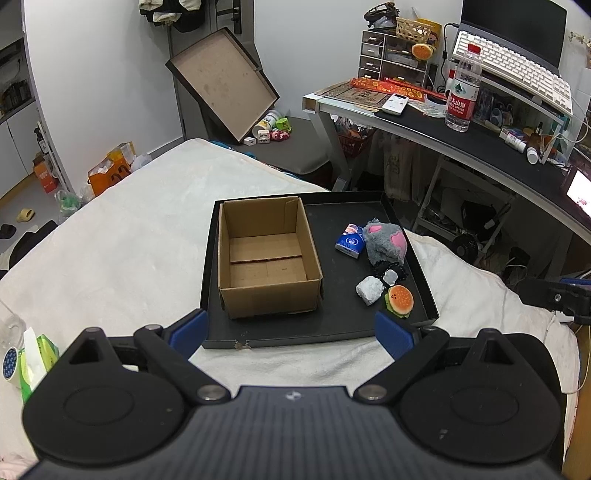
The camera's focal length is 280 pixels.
1. I need the actual distance from the open cardboard box located at (268, 259) to the white blanket located at (140, 236), not the on-screen one. Tell me briefly.
About 32.3 centimetres.
2. What's the distance from my viewpoint to the open cardboard box located at (268, 259)? Tell me briefly.
I'd say 52.8 centimetres.
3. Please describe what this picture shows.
The picture shows a room in which a black tray holding an open cardboard box and several small items rests on a white-covered surface, with black robotic equipment in the foreground and a cluttered desk behind.
4. For the blue tissue pack located at (349, 244) and the burger-shaped toy located at (400, 300), how much farther from the camera is the first? Tell me briefly.
It's 9.3 centimetres deeper.
5. When you look at this picture and think about how far things are from the camera, which would you say is nearer, the point at (215, 103) or the white blanket located at (140, 236)? Tell me briefly.
The white blanket located at (140, 236).
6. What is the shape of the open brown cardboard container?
The open brown cardboard container is rectangular.
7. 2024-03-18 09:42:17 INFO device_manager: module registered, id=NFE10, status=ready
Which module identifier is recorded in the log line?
The recorded module identifier is NFE10.
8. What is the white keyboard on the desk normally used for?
Typing on a computer
